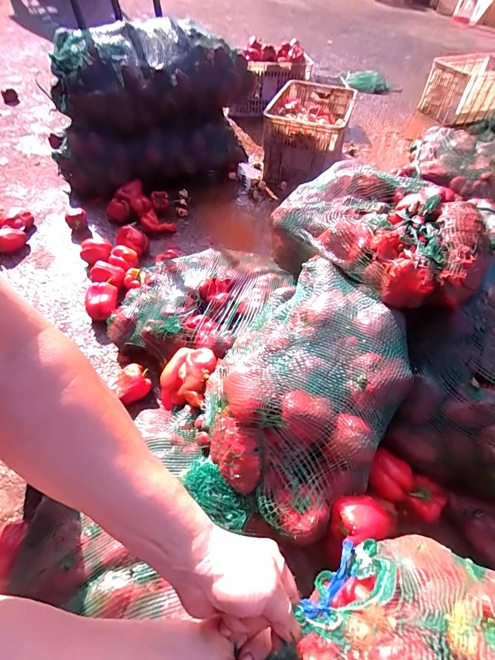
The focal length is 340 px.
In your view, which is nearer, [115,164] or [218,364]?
[218,364]

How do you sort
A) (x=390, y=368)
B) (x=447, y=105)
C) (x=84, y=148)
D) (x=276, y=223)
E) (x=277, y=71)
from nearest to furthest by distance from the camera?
(x=390, y=368), (x=276, y=223), (x=84, y=148), (x=277, y=71), (x=447, y=105)

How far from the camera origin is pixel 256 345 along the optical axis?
688mm

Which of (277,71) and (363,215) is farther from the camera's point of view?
(277,71)

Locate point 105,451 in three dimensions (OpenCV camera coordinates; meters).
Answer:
(-0.110, 0.094, 0.261)

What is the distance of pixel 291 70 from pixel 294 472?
1.935 meters

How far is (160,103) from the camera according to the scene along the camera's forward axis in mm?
1279

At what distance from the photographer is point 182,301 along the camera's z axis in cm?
88.8

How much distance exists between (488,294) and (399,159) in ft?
4.885

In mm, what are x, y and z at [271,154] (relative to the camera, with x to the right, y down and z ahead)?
(104, -775, 1495)

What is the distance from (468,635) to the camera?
13.90 inches

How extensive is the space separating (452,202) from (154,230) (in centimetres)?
99.3

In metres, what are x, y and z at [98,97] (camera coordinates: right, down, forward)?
(-0.545, -0.850, 1.236)

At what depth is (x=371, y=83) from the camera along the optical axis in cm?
226.4

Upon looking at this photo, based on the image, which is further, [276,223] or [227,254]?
[227,254]

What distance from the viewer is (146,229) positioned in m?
1.297

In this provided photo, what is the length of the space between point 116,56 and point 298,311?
1.196 metres

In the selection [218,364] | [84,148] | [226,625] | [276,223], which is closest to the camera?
[226,625]

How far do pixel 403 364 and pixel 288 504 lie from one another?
326mm

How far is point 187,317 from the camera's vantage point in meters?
0.858

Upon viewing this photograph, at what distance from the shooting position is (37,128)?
1.794 m

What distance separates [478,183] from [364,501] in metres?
1.257

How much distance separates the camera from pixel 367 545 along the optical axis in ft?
1.600
